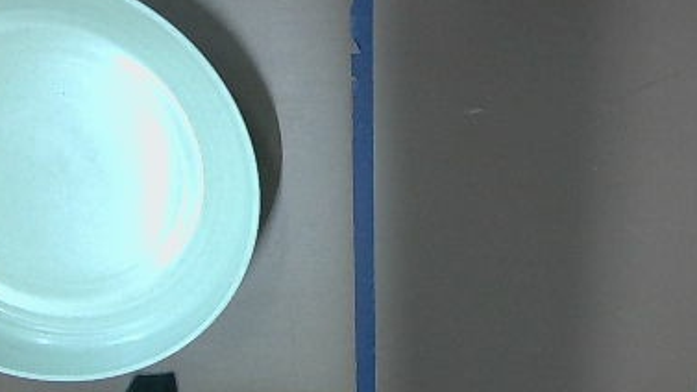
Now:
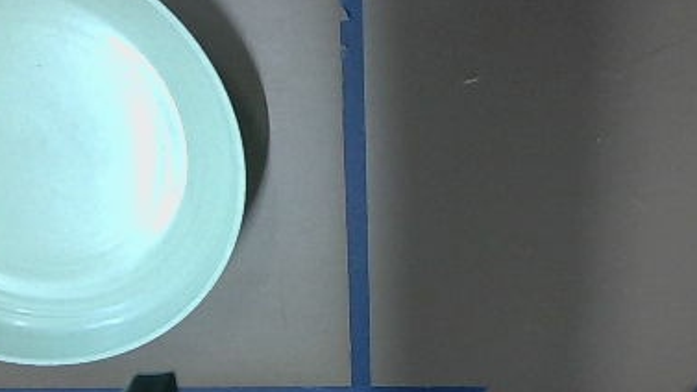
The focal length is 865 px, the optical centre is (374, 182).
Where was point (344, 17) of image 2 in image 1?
[355, 50]
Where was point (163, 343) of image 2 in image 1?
[177, 360]
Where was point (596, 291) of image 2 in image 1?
[592, 313]
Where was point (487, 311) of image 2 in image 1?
[488, 332]
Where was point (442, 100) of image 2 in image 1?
[447, 129]
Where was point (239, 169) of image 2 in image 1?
[253, 193]
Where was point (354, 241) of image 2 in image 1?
[361, 263]
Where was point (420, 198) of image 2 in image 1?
[425, 222]
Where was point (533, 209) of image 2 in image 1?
[533, 234]
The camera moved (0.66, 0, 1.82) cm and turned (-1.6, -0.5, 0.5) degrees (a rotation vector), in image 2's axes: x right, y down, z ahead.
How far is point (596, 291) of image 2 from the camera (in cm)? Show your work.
Match in image 1: (592, 313)
Lens distortion: small
With the camera's turn undone = (592, 313) rotated by (1.6, 0.5, -0.5) degrees = (600, 287)
Parallax in x = 600 - 596 = 4 px, too small to triangulate
Depth ~ 40.8 cm
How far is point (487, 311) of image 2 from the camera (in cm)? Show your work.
Match in image 1: (488, 332)
Lens distortion: small
With the camera's turn undone = (488, 332) rotated by (1.6, 0.5, -0.5) degrees = (496, 306)
Parallax in x = 496 - 487 = 9 px, too small to triangulate
Depth ~ 41.4 cm
